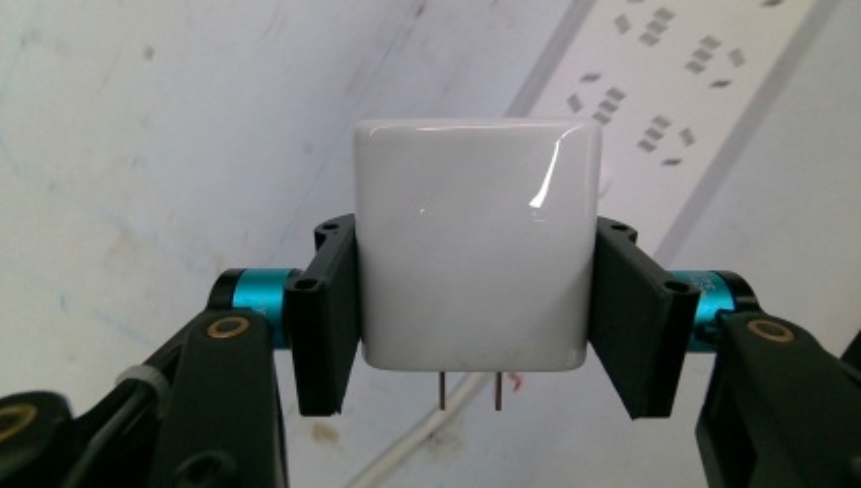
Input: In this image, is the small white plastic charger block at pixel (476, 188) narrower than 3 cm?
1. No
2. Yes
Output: 1. No
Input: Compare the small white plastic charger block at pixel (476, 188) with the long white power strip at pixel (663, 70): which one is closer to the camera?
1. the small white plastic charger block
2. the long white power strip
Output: 1. the small white plastic charger block
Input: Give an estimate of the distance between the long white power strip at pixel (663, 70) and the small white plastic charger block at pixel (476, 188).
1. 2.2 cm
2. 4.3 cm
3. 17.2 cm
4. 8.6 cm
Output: 3. 17.2 cm
